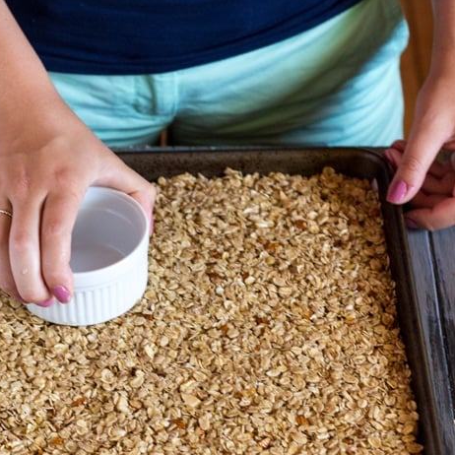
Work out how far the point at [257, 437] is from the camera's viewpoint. About 33.0 in
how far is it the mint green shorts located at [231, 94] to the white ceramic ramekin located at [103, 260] About 7.5 in
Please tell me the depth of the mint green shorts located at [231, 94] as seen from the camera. About 40.3 in
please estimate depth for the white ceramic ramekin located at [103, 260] About 36.0 in
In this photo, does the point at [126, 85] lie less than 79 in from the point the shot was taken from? Yes
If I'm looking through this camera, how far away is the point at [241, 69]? About 39.7 in
